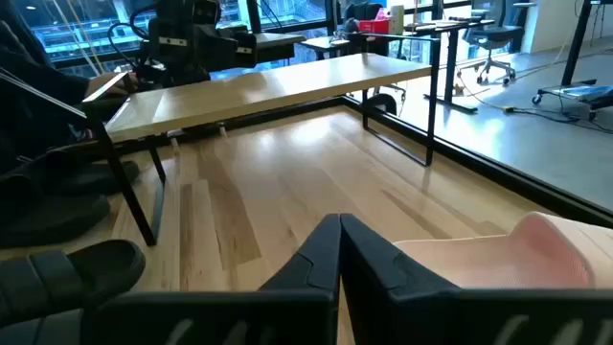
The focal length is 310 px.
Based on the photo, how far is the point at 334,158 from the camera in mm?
522

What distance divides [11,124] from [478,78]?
4084mm

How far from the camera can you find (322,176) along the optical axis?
1.556 ft

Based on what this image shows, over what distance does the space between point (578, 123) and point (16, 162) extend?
10.943 ft

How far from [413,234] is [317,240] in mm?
287

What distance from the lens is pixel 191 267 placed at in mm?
328

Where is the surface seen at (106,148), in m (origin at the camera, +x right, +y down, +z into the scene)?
(-0.196, -0.025, 0.293)

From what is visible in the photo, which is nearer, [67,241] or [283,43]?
[67,241]

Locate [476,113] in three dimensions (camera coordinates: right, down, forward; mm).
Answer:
(1533, -564, 2887)

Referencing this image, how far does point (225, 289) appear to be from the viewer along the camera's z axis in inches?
11.72

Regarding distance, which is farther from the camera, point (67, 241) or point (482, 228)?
point (67, 241)

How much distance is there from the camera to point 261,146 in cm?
60.3

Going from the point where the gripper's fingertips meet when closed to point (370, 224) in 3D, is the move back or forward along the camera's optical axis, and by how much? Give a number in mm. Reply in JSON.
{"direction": "forward", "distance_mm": 255}

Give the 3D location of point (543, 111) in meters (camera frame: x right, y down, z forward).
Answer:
(2.035, -0.549, 2.708)

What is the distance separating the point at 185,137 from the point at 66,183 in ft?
0.790

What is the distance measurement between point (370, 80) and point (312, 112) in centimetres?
37.2

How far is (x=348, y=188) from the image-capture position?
0.439m

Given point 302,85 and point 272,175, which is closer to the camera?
point 302,85

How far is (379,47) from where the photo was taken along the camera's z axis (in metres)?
2.463

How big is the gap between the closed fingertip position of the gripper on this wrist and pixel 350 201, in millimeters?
302

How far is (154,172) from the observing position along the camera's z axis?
545mm

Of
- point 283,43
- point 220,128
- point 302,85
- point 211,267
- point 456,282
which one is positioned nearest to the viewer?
point 456,282

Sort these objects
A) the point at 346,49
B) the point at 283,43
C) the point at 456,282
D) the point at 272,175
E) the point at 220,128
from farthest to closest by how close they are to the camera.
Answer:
the point at 346,49, the point at 283,43, the point at 220,128, the point at 272,175, the point at 456,282

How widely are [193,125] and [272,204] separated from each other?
0.147 meters

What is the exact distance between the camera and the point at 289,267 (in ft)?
0.220

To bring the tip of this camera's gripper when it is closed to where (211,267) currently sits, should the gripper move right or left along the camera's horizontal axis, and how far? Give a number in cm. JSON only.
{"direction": "left", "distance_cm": 11.7}

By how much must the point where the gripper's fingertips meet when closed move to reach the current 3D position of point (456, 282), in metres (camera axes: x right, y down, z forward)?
(0.113, 0.075, 0.157)
